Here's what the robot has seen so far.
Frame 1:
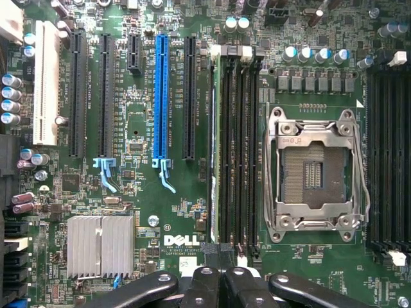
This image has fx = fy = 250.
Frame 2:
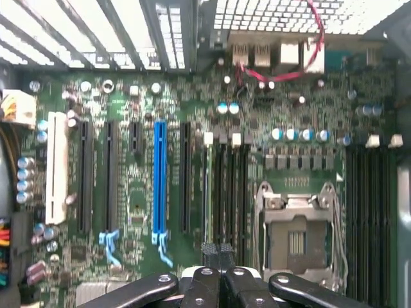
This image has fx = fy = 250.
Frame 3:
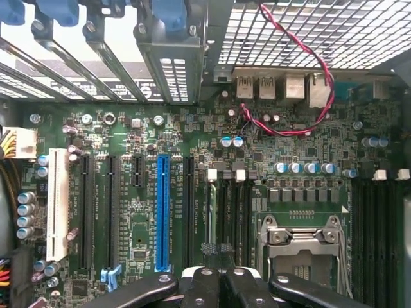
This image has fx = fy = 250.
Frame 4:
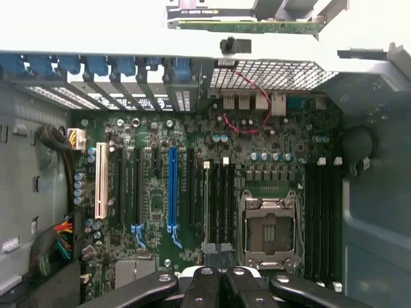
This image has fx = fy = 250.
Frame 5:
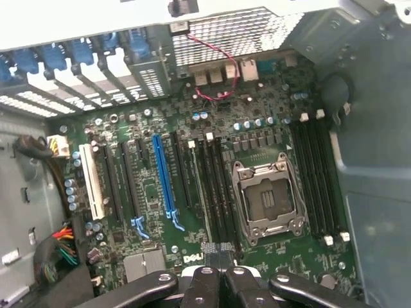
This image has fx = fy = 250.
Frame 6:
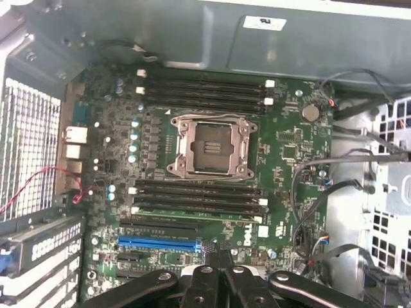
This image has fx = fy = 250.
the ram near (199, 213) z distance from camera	291 mm.
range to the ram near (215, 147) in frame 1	170 mm.
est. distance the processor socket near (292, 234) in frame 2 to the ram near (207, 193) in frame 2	86 mm.
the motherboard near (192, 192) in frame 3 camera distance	205 mm.
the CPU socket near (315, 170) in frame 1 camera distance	193 mm.
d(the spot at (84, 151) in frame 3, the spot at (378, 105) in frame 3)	255 mm.
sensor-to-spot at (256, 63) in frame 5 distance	293 mm.
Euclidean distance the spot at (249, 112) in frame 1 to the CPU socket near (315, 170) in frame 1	68 mm.
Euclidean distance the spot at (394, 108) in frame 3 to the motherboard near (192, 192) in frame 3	192 mm.
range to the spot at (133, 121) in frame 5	302 mm.
